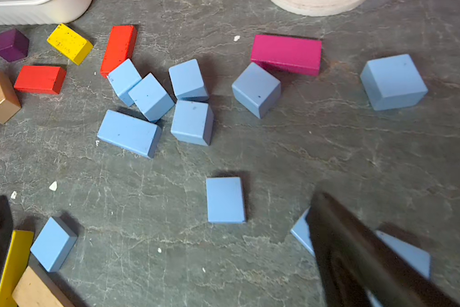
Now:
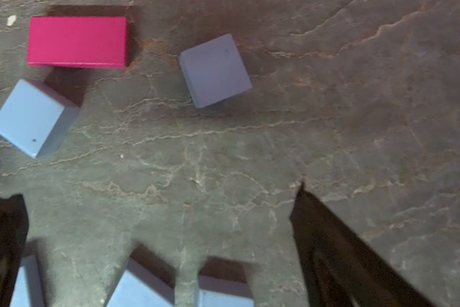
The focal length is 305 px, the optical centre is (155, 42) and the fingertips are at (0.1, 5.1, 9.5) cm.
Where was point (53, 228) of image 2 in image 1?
[255, 167]
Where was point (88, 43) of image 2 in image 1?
[293, 54]
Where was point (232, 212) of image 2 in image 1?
[407, 193]
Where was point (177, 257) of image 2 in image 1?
[354, 213]
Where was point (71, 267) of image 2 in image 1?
[267, 196]
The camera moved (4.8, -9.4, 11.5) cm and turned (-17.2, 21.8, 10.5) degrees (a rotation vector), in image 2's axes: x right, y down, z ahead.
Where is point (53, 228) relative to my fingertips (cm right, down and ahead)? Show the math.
Same point in image 1: (255, 167)
Lens distortion: small
With the camera's turn undone = (255, 167) rotated by (17.2, -21.8, -10.5) degrees = (144, 57)
Parallax in y = 57 - 228 = -171 px
Pixels from centre = 57 - 42 = 15 px
Depth = (focal length · move down - pixels from centre · move ahead) / parallax = (305 · (-9.4) - 15 · 11.5) / (-171) = (-2867 - 172.5) / (-171) = -3039.5 / (-171) = 17.8 cm
Right of the camera ≈ -6.0 cm
Down from the camera ≈ 10.1 cm
From the fingertips = (right, down, depth) - fingertips = (-6.0, 10.1, 17.8) - (0.1, 5.1, 9.5) = (-6.1, 5.0, 8.3) cm
Between the fingers? no
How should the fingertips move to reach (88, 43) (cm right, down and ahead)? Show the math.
Same point in image 1: (293, 54)
Lens distortion: small
With the camera's turn undone = (293, 54) rotated by (17.2, -21.8, -10.5) degrees = (163, -51)
Parallax in y = -51 - 43 = -94 px
Pixels from centre = -51 - 42 = -93 px
Depth = (focal length · move down - pixels from centre · move ahead) / parallax = (305 · (-9.4) - (-93) · 11.5) / (-94) = (-2867 - (-1069.5)) / (-94) = -1797.5 / (-94) = 19.1 cm
Right of the camera = (x - centre x) · depth / focal length = (88 - 155) · 19.1 / 305 = -4.2 cm
Down from the camera = (y - centre y) · depth / focal length = (43 - 42) · 19.1 / 305 = 0.1 cm
From the fingertips = (right, down, depth) - fingertips = (-4.2, 0.1, 19.1) - (0.1, 5.1, 9.5) = (-4.3, -5.0, 9.6) cm
Between the fingers? no
